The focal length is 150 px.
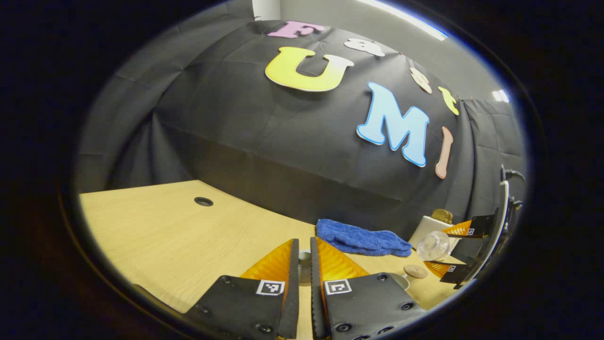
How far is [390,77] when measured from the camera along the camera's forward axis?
0.510 m

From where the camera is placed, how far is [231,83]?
44.1 centimetres

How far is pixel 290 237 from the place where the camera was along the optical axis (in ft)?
1.176

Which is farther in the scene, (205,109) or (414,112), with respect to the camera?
(414,112)

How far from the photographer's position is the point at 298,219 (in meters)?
0.513

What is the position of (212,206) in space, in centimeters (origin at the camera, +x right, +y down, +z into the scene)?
(-24.5, 9.8, 35.2)

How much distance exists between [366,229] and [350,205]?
0.143 metres

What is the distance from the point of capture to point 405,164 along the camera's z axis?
512 mm

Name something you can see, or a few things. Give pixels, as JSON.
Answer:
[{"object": "round coaster", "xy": [415, 270]}]

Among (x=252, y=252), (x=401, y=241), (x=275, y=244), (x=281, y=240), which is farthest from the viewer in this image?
(x=401, y=241)

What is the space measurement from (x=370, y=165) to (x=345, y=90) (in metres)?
0.353

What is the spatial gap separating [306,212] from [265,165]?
23.1cm

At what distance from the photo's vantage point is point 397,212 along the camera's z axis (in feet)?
1.703

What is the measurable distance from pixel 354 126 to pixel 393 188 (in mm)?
312

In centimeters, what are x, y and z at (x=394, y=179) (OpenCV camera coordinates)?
(36.2, 1.9, 51.3)

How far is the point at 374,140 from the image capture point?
50.6cm

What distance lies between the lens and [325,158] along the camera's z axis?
1.642 ft

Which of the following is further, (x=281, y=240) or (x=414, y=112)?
(x=414, y=112)
